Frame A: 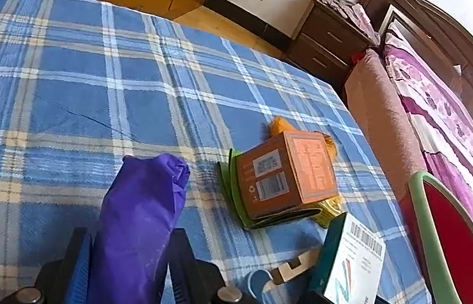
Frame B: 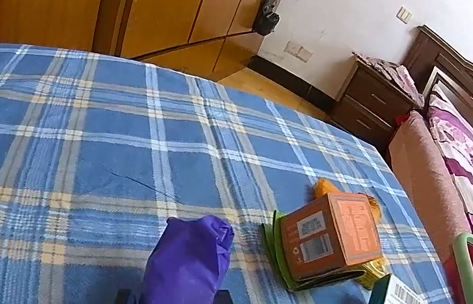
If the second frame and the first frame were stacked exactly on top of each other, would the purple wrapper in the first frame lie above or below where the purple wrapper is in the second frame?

above

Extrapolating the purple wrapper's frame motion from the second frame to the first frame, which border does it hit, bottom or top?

top

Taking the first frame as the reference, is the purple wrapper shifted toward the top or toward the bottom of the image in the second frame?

toward the bottom

